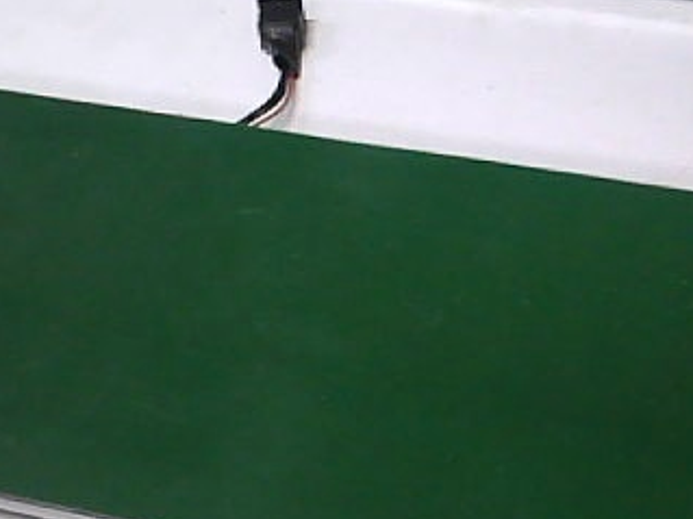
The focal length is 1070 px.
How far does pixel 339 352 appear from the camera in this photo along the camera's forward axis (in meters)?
0.32

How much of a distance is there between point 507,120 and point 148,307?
19.7cm

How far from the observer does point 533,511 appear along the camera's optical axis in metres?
0.28

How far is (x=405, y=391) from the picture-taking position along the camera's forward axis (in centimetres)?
30.7

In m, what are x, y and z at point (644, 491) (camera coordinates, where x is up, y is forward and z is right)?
(-0.062, 0.281, 0.080)

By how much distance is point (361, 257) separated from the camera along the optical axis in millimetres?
337

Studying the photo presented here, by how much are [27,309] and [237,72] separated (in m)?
0.19

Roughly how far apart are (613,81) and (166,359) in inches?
9.83

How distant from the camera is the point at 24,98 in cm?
39.2

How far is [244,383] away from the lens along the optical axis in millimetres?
314

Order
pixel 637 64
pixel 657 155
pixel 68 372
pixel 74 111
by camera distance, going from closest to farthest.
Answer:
pixel 68 372, pixel 74 111, pixel 657 155, pixel 637 64

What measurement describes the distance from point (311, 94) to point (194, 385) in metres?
0.20

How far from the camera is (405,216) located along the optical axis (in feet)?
1.13

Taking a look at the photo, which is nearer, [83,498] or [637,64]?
[83,498]

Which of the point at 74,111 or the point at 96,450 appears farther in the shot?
the point at 74,111

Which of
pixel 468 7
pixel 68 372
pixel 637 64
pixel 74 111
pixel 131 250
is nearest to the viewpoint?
pixel 68 372

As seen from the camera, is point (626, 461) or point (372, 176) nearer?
point (626, 461)

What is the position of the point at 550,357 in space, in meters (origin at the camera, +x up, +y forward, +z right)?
(-0.029, 0.309, 0.060)

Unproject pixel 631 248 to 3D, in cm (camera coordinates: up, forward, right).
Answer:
(0.3, 32.9, 8.8)

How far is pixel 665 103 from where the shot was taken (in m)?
0.46

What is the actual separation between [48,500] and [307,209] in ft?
0.40

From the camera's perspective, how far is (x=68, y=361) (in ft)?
1.07

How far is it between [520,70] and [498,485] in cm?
24.3
